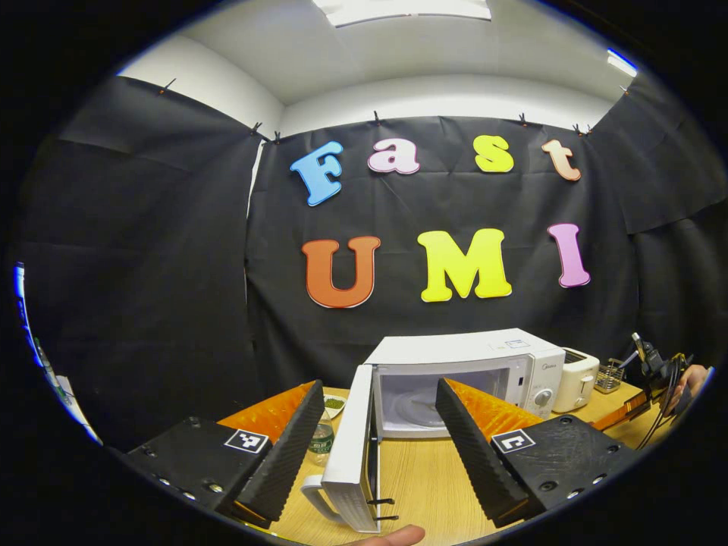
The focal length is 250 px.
Which is closer to the camera if you compare the small plastic bottle at pixel (319,440) and pixel (298,120)?
A: the small plastic bottle at pixel (319,440)
B: pixel (298,120)
A: the small plastic bottle at pixel (319,440)

Estimate how far from the lens pixel (392,182) is.
A: 0.89 m
B: 1.85 m
A: 0.89 m

Tell me the distance from the camera to pixel (364,125).
A: 3.89 m
B: 1.94 m
C: 0.48 m
D: 0.97 m
D: 0.97 m

farther from camera: pixel (312,205) than pixel (305,116)?
A: No
B: Yes
A: No

